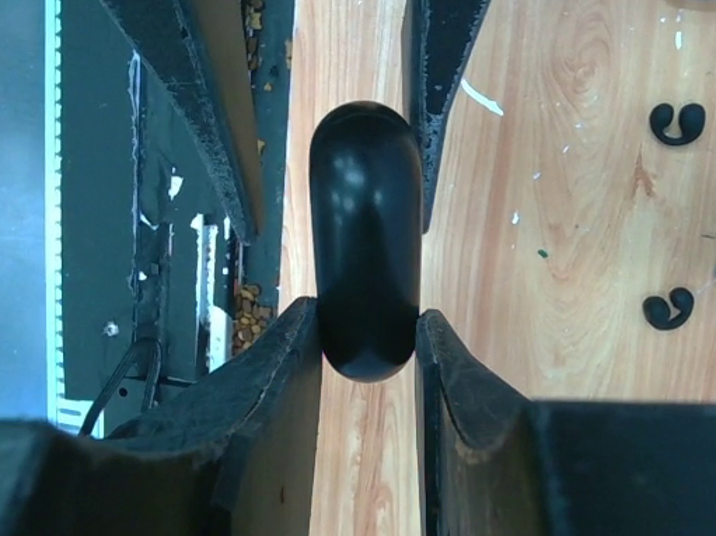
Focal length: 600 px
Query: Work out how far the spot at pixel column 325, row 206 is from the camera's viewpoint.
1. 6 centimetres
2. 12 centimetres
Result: 2
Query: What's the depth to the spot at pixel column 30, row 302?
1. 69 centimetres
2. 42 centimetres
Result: 2
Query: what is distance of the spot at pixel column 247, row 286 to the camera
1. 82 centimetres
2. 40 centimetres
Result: 2
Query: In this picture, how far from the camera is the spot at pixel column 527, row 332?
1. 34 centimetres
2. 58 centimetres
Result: 1
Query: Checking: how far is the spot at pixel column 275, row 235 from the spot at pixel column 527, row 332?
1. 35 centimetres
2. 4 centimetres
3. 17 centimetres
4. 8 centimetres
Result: 3
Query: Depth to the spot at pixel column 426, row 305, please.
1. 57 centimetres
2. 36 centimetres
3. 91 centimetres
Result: 2
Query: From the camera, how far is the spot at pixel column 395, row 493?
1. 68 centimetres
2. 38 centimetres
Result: 2
